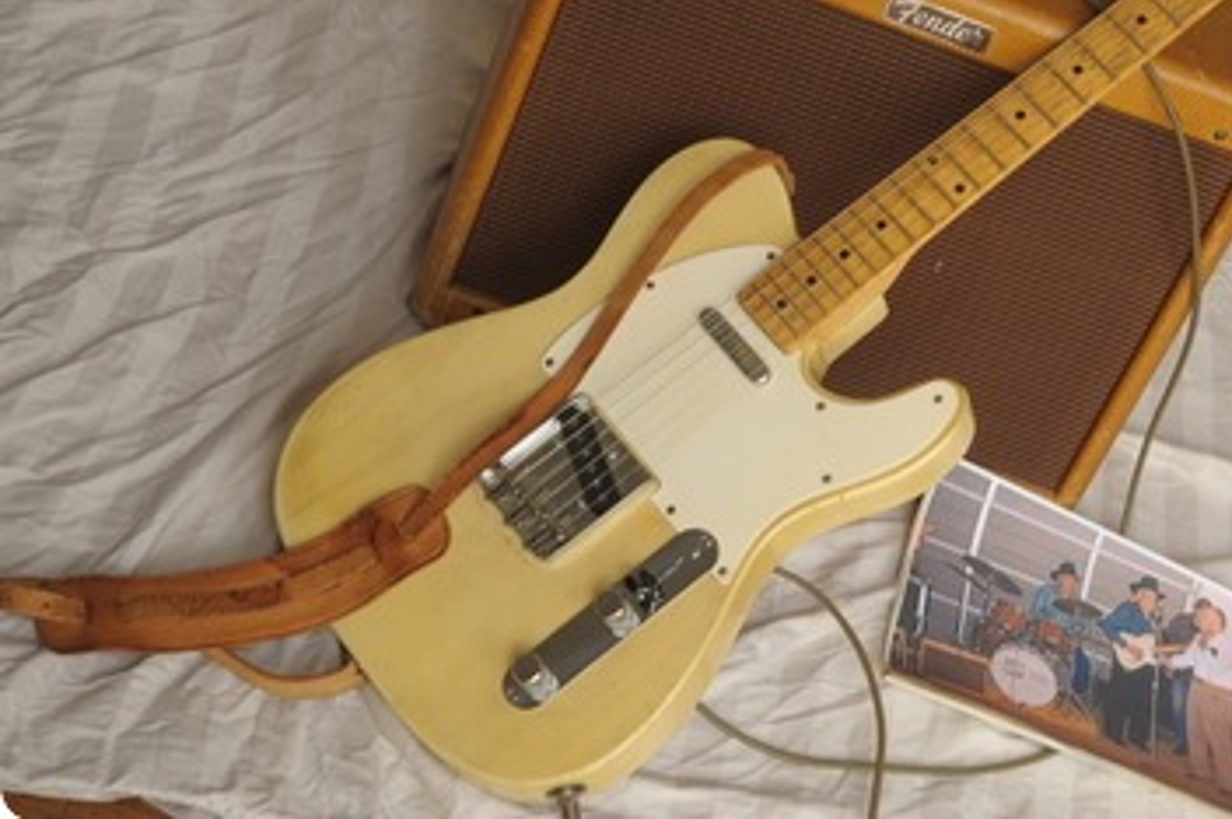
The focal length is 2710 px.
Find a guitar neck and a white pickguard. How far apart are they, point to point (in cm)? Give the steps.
Guitar neck: pixel (1020, 120), depth: about 178.2 cm
White pickguard: pixel (736, 414), depth: about 176.9 cm
Gap across the image: about 26.8 cm
Depth gap = 178.2 - 176.9 = 1.3 cm
Distance = sqrt(gap across the image^2 + depth gap^2) = sqrt(26.8^2 + 1.3^2) = 26.8 cm
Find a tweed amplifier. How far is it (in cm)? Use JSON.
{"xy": [855, 89], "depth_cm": 184.2}
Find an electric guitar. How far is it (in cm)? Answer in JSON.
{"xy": [729, 383], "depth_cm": 177.8}
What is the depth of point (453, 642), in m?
1.701
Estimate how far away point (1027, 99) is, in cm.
178.2
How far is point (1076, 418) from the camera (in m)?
1.978
